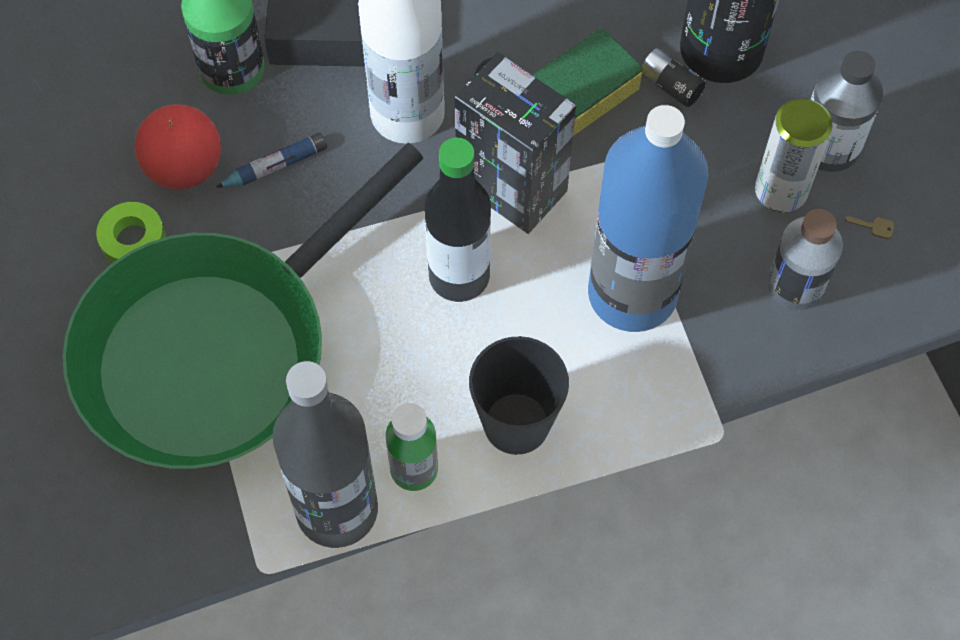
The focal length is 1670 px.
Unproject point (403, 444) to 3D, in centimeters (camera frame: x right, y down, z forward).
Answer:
(-6.6, 10.8, 144.4)

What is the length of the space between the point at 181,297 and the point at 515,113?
0.37 m

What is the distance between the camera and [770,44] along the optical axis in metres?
1.74

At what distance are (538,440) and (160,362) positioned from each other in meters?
0.37

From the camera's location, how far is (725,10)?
5.285ft

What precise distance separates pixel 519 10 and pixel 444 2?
8.0cm

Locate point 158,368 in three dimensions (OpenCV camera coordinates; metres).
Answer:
(-0.305, 0.046, 1.580)

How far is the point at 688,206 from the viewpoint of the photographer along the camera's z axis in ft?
4.57

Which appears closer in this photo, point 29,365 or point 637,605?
point 29,365

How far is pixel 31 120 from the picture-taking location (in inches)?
66.98

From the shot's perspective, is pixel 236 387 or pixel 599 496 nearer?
pixel 236 387

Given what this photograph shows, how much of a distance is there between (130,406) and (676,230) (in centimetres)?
53.9

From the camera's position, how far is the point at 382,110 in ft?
5.40

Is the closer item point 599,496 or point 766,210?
point 766,210

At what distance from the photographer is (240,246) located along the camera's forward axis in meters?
1.59

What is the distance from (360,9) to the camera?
1532mm

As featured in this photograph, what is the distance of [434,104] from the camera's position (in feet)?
5.41
